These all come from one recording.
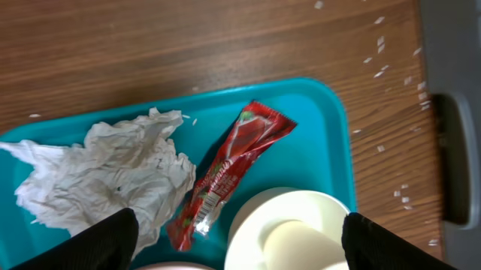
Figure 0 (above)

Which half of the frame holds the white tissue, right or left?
left
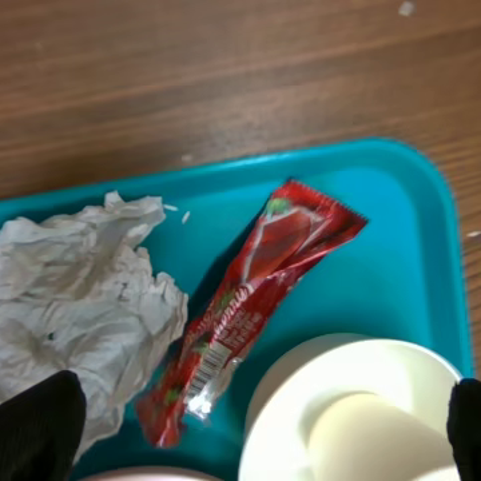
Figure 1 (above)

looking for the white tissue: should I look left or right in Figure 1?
left
